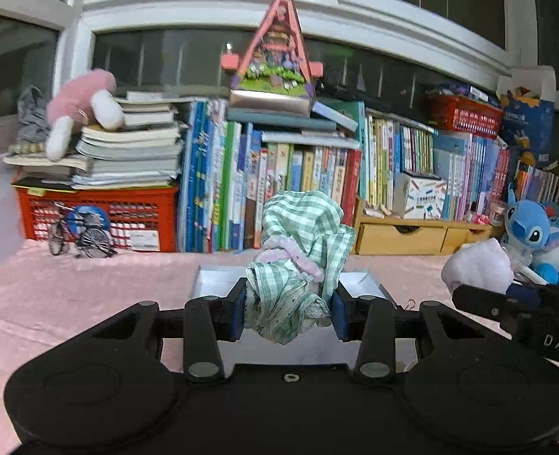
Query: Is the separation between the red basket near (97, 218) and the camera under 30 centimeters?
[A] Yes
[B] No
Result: [B] No
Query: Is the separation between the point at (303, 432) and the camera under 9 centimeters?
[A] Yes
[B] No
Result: [A] Yes
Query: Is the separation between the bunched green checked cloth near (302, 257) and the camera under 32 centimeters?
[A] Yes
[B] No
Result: [A] Yes
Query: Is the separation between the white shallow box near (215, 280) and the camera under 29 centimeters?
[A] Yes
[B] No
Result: [B] No
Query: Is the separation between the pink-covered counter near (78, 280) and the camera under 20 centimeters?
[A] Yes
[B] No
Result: [B] No
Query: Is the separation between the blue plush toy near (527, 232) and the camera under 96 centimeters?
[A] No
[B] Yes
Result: [B] Yes
